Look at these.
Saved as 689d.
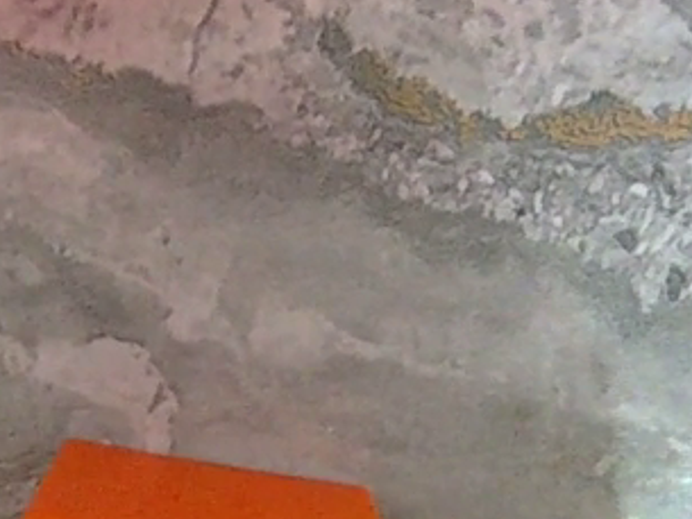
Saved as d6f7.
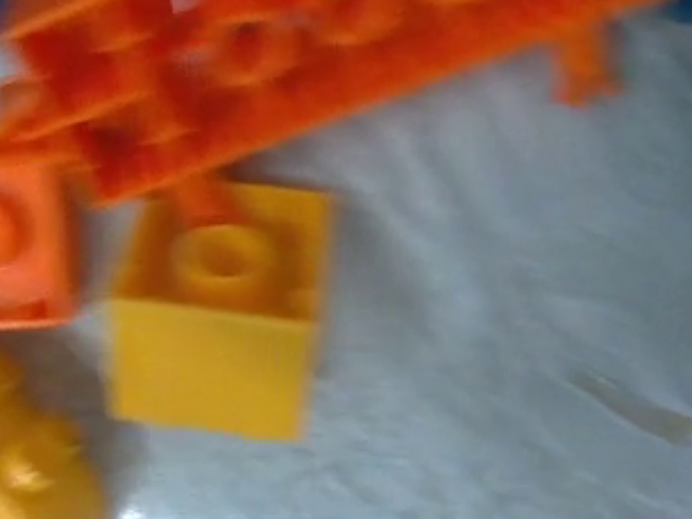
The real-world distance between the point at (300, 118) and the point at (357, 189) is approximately 1 inch.
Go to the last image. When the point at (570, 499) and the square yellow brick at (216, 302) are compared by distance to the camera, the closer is the square yellow brick at (216, 302).
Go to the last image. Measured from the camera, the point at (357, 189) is 6 inches away.
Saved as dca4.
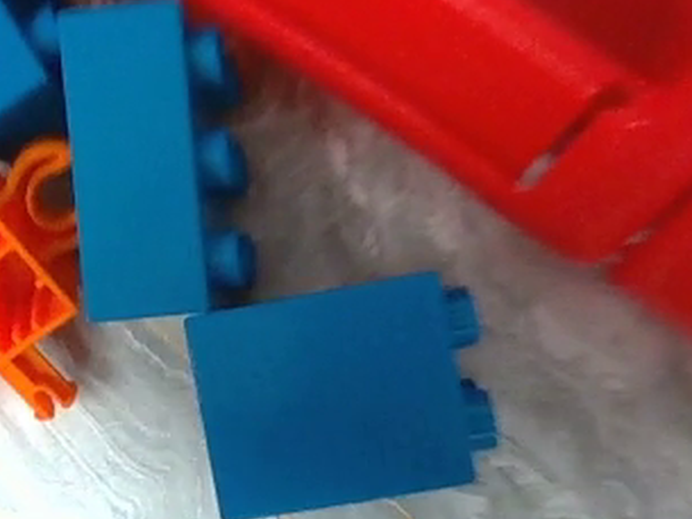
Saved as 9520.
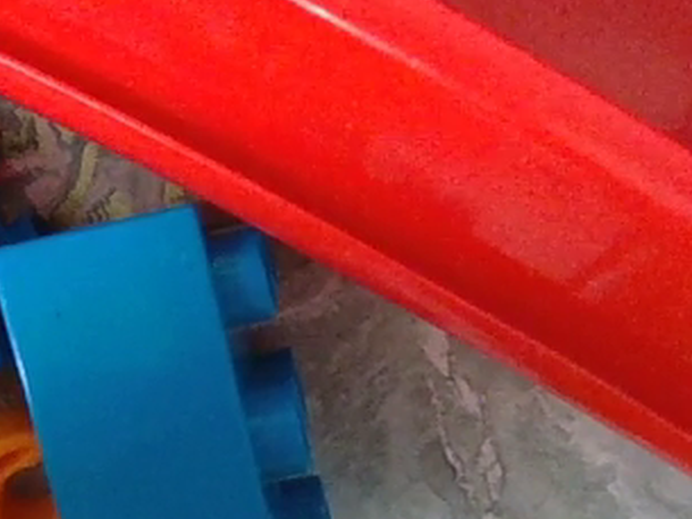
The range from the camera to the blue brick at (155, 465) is 3 inches.
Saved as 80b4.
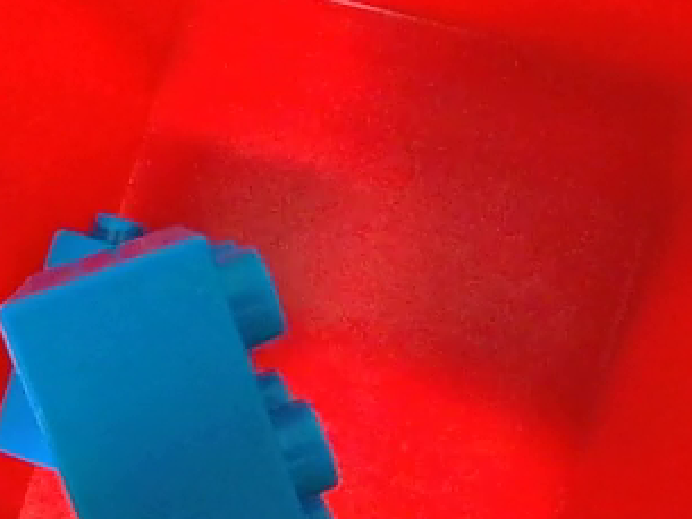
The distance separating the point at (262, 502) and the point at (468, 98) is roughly 4 inches.
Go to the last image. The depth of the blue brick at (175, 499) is 3 inches.
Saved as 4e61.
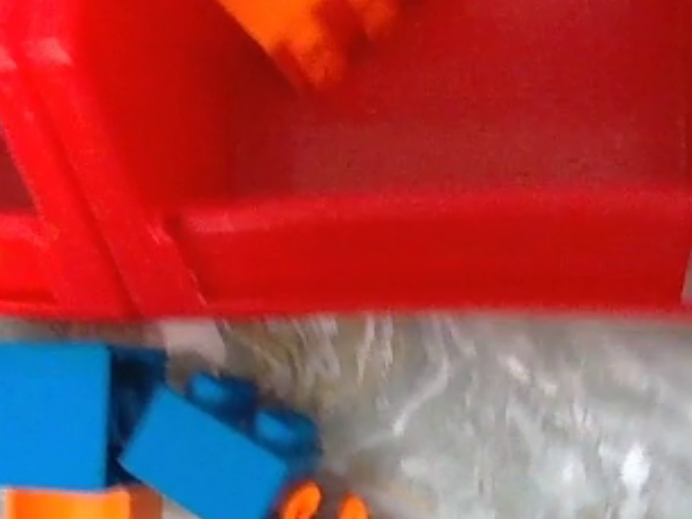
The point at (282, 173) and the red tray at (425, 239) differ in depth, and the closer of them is the red tray at (425, 239).
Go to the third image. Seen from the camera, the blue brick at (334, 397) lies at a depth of 5 inches.
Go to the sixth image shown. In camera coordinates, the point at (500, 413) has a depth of 8 inches.
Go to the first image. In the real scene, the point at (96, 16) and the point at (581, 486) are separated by 3 inches, point to point.
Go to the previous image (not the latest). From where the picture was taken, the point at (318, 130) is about 7 inches away.
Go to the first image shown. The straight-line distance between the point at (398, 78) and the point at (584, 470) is 2 inches.
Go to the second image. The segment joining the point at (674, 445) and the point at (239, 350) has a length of 3 inches.
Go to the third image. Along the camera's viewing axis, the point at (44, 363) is 6 inches out.
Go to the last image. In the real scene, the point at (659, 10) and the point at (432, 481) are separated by 4 inches, point to point.
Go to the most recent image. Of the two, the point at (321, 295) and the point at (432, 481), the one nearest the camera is the point at (321, 295).
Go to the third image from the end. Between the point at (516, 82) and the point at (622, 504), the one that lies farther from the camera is the point at (622, 504).
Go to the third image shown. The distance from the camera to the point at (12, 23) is 5 inches.
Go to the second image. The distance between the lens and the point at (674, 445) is 7 inches.
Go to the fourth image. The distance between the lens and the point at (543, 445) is 4 inches.
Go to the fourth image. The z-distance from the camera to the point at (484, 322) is 3 inches.
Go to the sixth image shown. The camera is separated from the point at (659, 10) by 8 inches.
